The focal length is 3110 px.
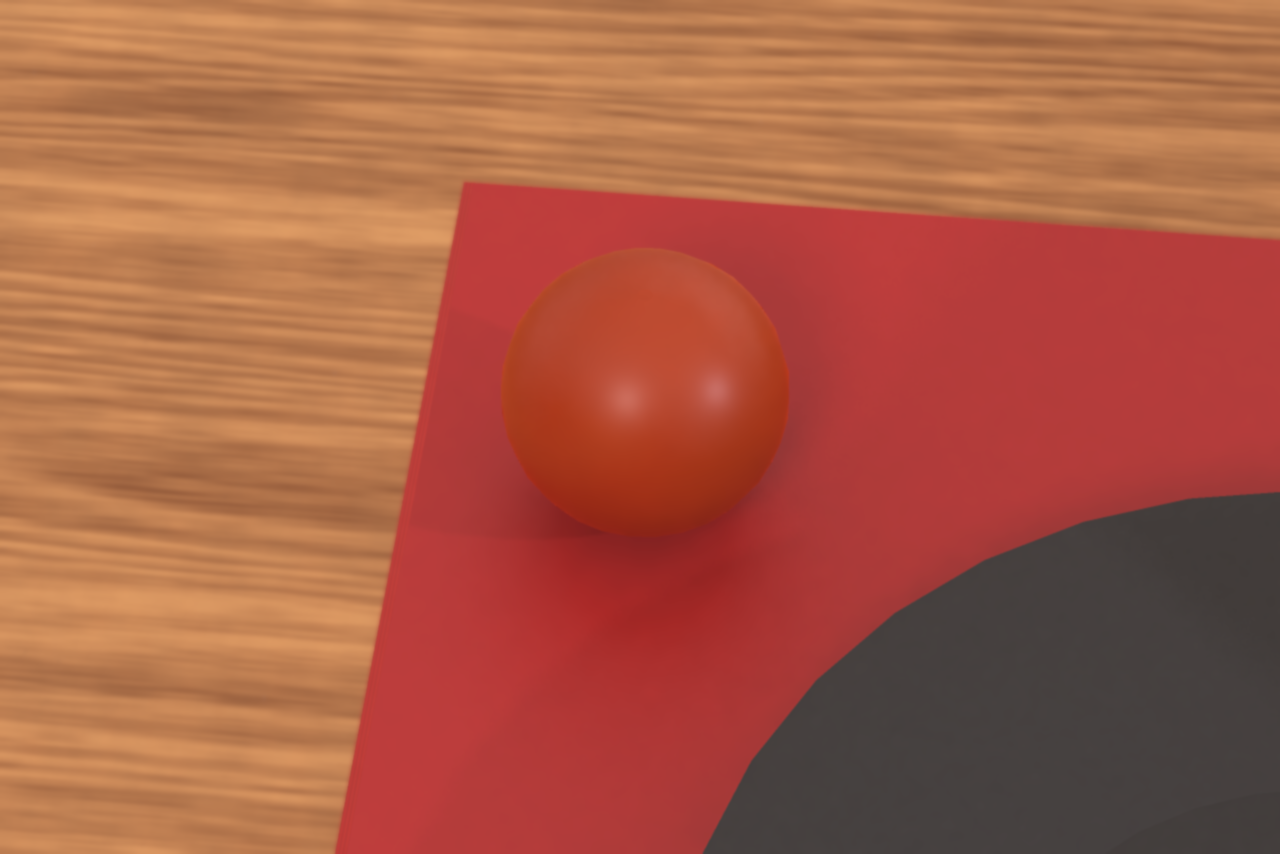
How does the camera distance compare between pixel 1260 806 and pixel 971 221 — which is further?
pixel 971 221

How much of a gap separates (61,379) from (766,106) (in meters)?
0.376

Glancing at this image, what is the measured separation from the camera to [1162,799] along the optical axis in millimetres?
404

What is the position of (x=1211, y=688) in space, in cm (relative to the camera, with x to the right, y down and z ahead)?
(7.5, 3.4, 40.9)

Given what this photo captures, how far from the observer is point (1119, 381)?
17.97 inches

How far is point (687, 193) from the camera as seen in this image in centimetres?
151.4

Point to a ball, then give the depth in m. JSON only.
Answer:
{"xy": [645, 392], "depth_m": 0.409}

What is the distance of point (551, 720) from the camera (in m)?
0.418

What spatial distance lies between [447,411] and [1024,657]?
0.097 m

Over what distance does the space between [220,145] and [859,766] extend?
1.180 metres

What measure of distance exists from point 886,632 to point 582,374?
0.172ft

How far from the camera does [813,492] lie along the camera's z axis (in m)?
0.443

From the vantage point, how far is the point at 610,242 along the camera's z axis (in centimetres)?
47.5

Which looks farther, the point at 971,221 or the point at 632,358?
the point at 971,221

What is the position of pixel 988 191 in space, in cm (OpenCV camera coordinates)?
(17.0, -11.5, 151.4)

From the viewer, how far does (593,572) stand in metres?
0.434

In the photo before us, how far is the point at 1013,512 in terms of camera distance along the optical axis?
44.1 cm
